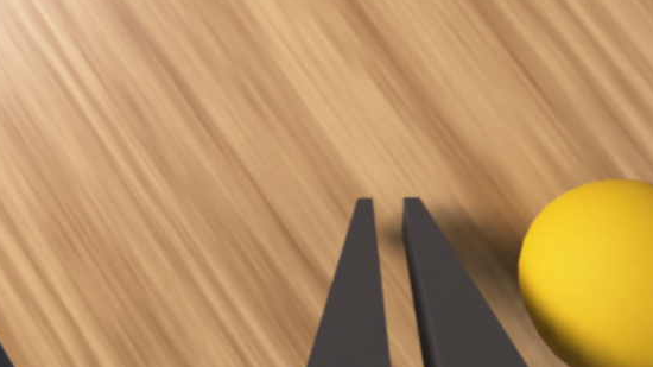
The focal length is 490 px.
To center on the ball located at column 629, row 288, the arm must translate right.
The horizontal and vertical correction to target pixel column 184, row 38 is 53 mm left and 35 mm up.
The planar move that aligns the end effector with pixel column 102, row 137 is 76 mm left and 9 mm up.
